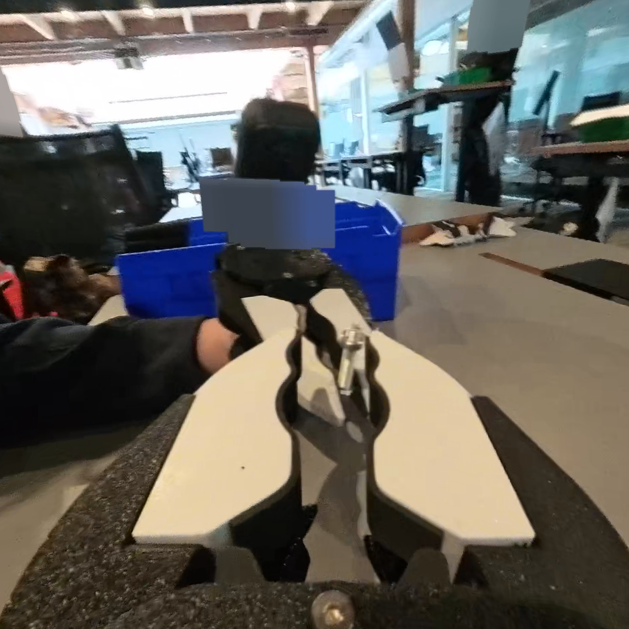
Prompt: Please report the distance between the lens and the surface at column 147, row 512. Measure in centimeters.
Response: Approximately 6.3 centimeters.

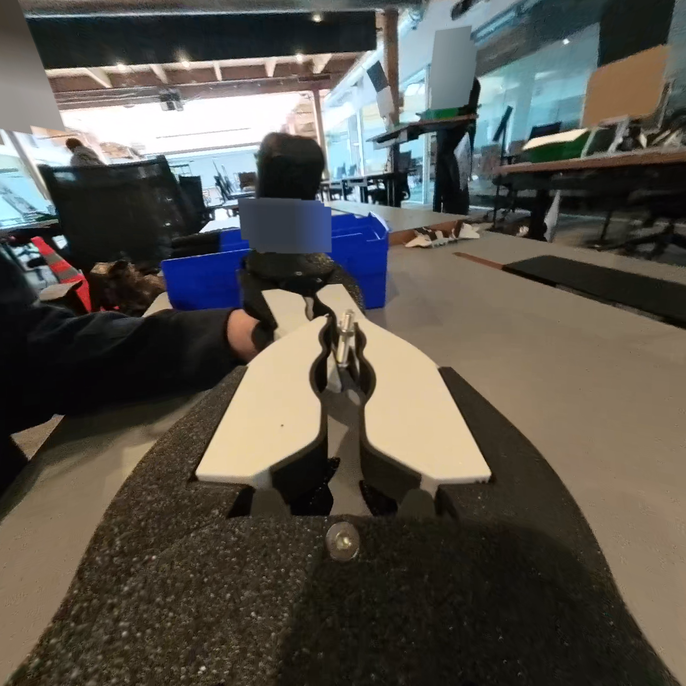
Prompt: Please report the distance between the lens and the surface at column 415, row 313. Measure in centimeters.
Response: Approximately 37.6 centimeters.

